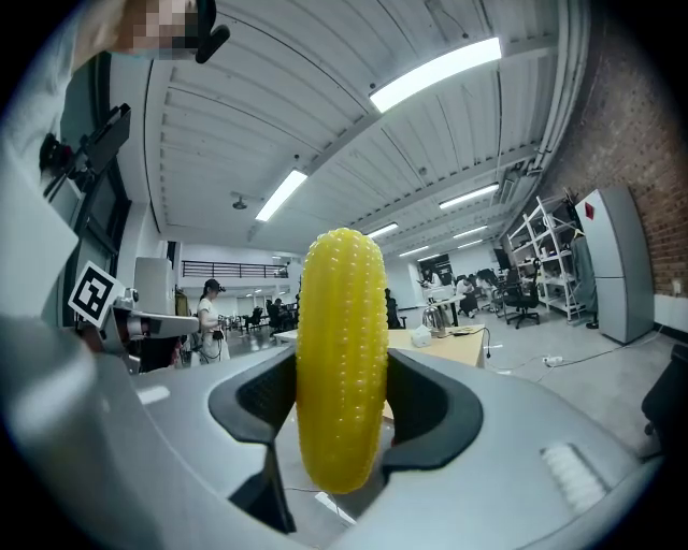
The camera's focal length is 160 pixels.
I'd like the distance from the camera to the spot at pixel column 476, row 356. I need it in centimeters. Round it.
Somewhere near 55 cm.
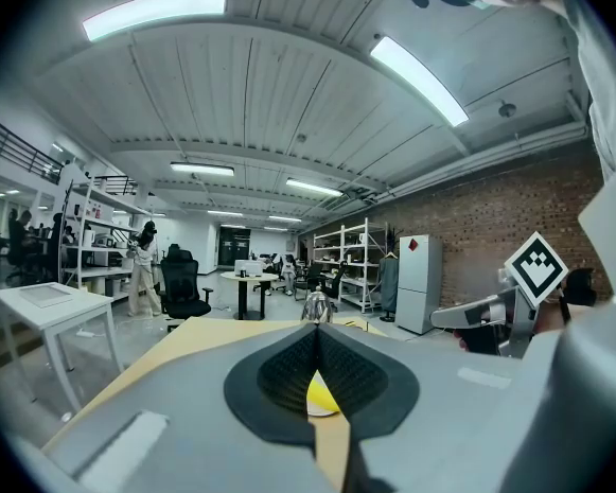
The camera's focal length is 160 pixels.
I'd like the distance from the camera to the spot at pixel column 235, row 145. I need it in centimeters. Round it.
Somewhere near 228 cm.
